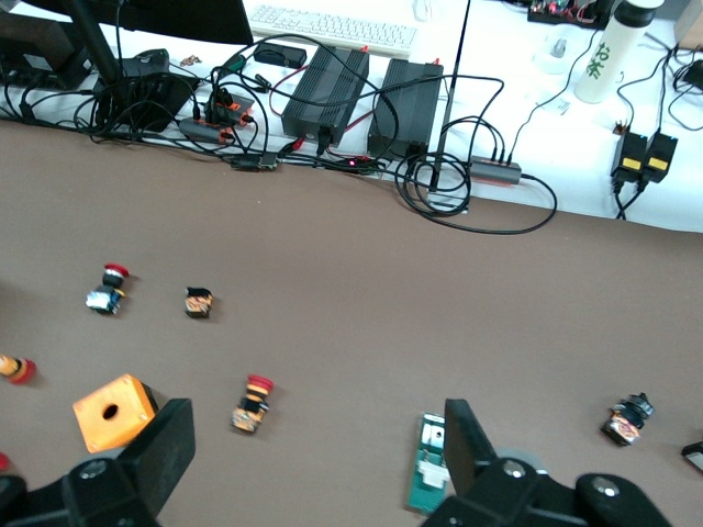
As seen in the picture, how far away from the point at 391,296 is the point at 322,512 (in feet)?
1.077

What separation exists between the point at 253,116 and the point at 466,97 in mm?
472

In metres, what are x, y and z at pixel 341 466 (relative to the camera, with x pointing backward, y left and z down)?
(-0.580, 0.018, 0.270)

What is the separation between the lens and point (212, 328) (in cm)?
68.0

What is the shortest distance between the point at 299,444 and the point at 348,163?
517 mm

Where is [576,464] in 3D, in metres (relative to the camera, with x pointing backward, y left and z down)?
(-0.578, -0.303, 0.269)

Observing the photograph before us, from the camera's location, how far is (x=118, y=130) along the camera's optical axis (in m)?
0.886

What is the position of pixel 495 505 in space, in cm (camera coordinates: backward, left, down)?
(-9.0, -3.0, 5.0)

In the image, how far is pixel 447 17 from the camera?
110.8 centimetres

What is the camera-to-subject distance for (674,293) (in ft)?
2.305

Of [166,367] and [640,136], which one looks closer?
[166,367]

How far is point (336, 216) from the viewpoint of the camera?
785 millimetres

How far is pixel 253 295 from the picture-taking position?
0.708m

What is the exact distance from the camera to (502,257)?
740 mm

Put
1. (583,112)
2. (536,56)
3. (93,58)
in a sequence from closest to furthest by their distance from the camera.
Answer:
1. (93,58)
2. (583,112)
3. (536,56)

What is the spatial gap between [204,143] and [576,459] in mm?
856

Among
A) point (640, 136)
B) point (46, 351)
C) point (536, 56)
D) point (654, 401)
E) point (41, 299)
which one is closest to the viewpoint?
point (654, 401)

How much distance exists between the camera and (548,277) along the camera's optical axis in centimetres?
72.1

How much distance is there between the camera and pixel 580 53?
999mm

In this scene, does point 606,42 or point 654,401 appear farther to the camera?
point 606,42

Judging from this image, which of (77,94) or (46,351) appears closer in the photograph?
(46,351)

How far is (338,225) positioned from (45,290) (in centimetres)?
51.3

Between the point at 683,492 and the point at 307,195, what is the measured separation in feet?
2.380
